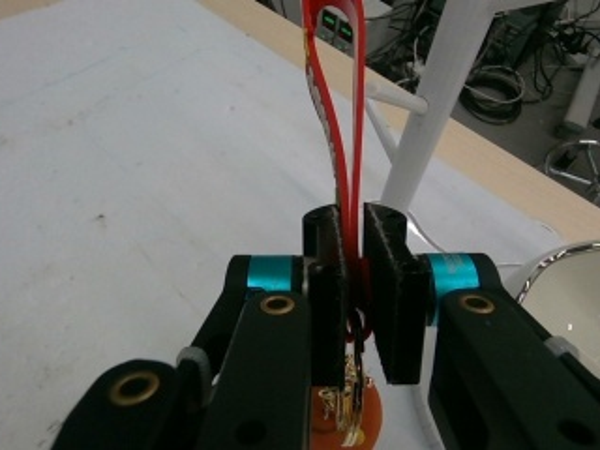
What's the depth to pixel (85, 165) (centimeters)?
33.9 centimeters
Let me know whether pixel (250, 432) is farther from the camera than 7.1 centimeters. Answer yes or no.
no
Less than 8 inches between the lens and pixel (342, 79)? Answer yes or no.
no
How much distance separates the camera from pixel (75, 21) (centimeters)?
45.4 centimeters
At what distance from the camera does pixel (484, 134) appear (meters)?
1.320 meters
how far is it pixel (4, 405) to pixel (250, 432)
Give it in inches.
10.3 inches
